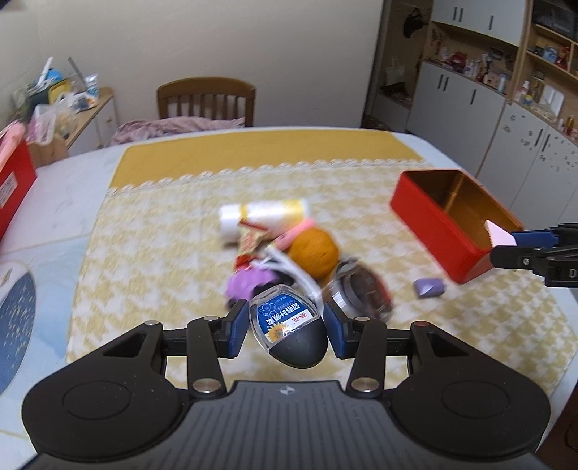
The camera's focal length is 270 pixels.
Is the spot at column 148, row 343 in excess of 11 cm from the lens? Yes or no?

No

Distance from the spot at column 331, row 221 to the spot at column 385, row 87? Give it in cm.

About 313 cm, straight-line.

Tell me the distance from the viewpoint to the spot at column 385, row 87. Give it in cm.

It's about 269 cm away.

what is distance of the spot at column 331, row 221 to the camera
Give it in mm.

Roughly 382 mm from the viewpoint.

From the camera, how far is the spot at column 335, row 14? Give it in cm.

Depth: 94 cm.

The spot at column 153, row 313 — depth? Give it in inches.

It's 10 in away.

